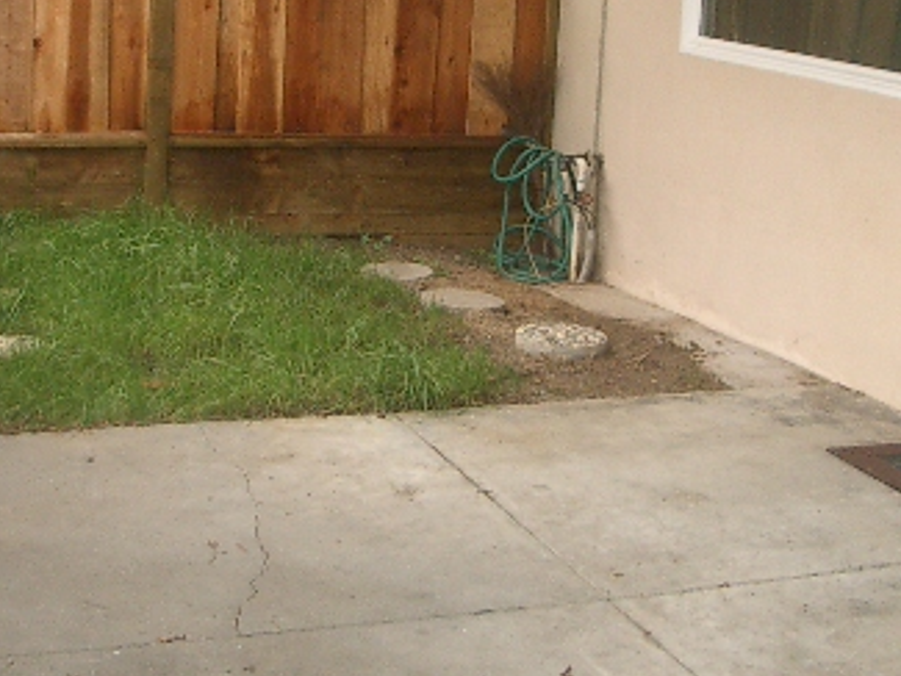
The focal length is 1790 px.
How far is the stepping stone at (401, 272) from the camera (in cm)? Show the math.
Edge pixels: (364, 265), (431, 278)
True span ≈ 28.7 cm
Span in the image = √((431 - 364)² + (278 - 265)²) = 68 px
Depth = focal length × true span / span in the image = 1790 × 28.7 / 68 = 755.5 cm
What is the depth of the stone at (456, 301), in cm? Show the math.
Edge pixels: (419, 296), (505, 303)
True span ≈ 34.0 cm
Span in the image = √((505 - 419)² + (303 - 296)²) = 86 px
Depth = focal length × true span / span in the image = 1790 × 34.0 / 86 = 707.7 cm
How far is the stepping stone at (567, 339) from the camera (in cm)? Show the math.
Edge pixels: (513, 339), (608, 344)
True span ≈ 33.4 cm
Span in the image = √((608 - 513)² + (344 - 339)²) = 95 px
Depth = focal length × true span / span in the image = 1790 × 33.4 / 95 = 629.3 cm
